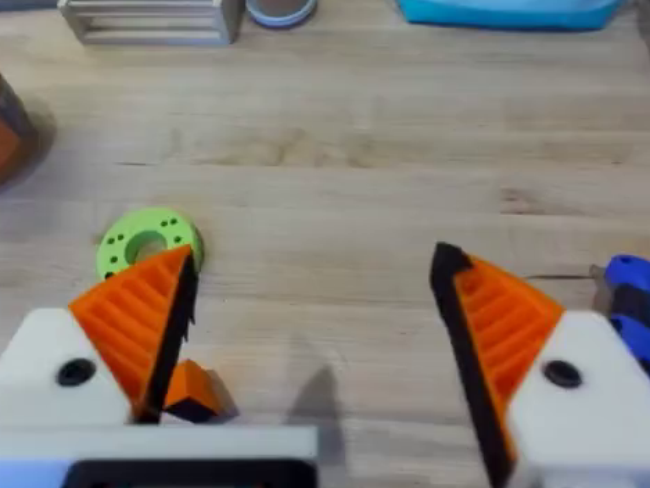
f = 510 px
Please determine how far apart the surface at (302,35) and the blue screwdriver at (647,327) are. 17.0in.
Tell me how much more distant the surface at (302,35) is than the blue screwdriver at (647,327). 7.8in.
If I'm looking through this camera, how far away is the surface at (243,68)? 21.5in.
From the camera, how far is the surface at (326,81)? 20.9in.
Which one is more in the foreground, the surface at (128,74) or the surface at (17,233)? The surface at (17,233).
